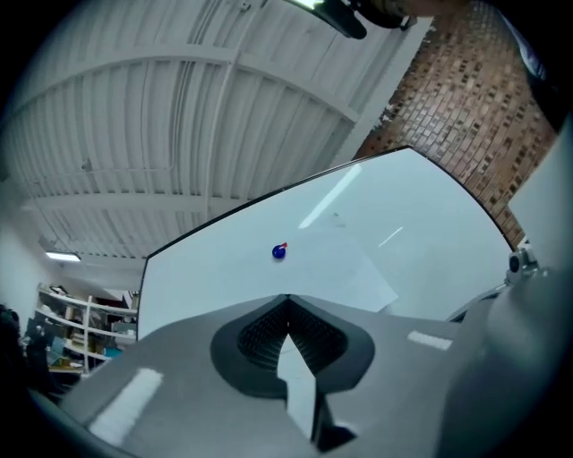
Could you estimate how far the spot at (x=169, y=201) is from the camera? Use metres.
The camera sees the spot at (x=169, y=201) at a depth of 1.260 metres.

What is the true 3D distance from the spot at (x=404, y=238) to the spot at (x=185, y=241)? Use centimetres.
The distance separating the spot at (x=404, y=238) and the spot at (x=185, y=241) is roughly 57.7 centimetres.

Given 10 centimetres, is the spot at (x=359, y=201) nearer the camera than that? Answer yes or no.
no

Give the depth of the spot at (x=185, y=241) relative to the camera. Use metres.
Measured from the camera, the spot at (x=185, y=241) is 0.374 metres away.

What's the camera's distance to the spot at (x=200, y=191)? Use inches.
Looking through the camera, the spot at (x=200, y=191) is about 56.6 inches away.

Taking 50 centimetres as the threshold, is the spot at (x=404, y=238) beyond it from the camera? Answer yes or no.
no

